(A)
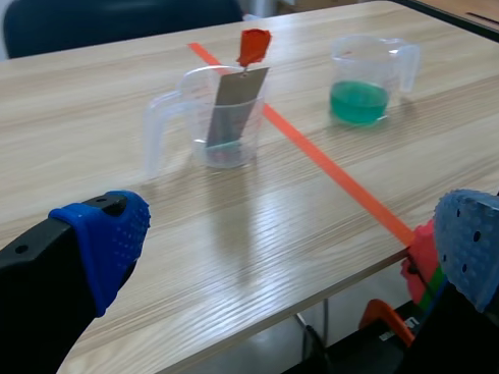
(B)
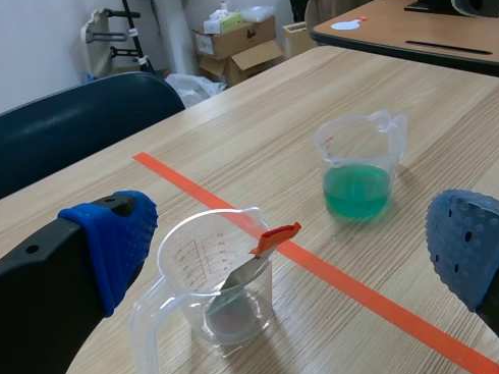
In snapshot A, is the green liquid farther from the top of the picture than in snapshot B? no
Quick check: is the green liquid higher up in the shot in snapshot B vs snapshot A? no
